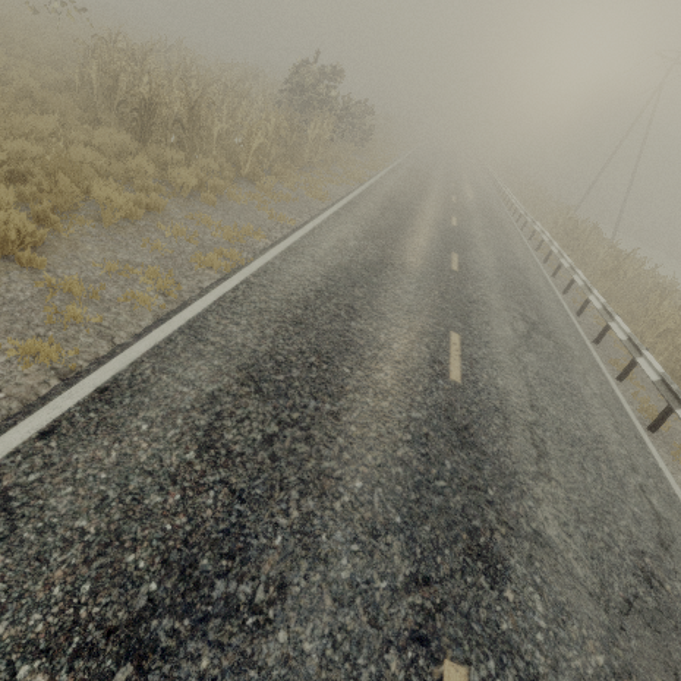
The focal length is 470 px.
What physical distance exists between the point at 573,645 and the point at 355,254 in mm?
7978

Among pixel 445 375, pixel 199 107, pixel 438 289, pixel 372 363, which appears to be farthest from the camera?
pixel 199 107

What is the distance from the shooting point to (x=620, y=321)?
10986 mm

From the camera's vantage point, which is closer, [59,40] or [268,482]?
[268,482]

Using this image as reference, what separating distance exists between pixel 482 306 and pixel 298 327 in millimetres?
5342

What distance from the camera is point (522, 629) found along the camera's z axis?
12.0ft

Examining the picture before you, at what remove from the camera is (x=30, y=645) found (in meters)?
2.45

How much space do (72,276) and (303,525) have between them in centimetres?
407

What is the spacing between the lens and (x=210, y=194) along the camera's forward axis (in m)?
10.7

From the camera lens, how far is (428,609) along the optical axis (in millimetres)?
3487

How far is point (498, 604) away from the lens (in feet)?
12.4

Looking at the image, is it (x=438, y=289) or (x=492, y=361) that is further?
(x=438, y=289)

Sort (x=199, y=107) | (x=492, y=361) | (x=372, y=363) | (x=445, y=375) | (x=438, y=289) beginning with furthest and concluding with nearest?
(x=199, y=107) → (x=438, y=289) → (x=492, y=361) → (x=445, y=375) → (x=372, y=363)

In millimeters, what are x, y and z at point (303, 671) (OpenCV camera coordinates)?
(-226, 2028, 2811)

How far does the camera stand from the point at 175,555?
314 centimetres

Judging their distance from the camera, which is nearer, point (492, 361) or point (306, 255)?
point (492, 361)

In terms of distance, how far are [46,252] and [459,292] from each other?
7894 mm

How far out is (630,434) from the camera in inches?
310

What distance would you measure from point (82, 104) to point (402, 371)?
11.3 m

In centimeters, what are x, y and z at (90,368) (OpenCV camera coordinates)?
(-246, 28, 455)

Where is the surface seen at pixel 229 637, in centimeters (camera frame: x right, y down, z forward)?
(-69, 183, 282)

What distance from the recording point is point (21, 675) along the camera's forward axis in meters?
2.33
